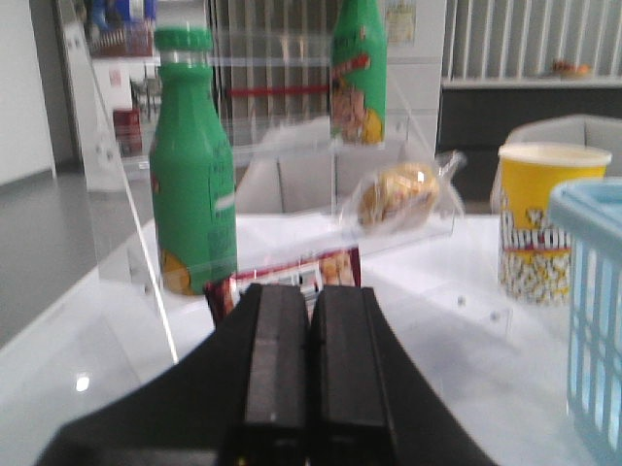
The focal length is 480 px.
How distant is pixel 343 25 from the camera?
1.717ft

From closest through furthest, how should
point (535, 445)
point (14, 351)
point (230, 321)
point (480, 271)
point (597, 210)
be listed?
point (230, 321)
point (597, 210)
point (535, 445)
point (14, 351)
point (480, 271)

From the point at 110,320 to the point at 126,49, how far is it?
0.305 m

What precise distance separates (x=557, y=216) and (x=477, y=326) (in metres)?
0.230

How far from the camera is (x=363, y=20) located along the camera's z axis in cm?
51.6

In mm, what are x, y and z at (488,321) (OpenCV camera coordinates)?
(201, 126, 546)

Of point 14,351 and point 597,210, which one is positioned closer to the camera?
point 597,210

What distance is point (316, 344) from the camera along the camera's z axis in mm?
94

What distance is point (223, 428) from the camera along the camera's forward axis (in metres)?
0.065

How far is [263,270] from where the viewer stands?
1.230ft

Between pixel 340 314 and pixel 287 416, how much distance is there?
0.107 ft

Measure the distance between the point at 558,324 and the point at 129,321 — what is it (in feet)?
1.603

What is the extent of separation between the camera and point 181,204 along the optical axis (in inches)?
14.45

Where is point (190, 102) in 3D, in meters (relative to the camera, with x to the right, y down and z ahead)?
(-0.091, -0.082, 0.358)

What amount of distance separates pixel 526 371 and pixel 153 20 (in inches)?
19.34

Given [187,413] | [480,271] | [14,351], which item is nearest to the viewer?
[187,413]

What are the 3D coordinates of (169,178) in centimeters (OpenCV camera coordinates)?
(-10.8, -2.5, 36.3)

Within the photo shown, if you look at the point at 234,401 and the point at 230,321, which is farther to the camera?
the point at 230,321

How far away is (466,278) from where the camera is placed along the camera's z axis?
0.662 metres

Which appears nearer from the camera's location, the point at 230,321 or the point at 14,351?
the point at 230,321

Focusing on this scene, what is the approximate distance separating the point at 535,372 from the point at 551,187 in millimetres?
203

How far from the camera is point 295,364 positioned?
84 millimetres

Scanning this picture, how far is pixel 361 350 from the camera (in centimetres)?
8.8
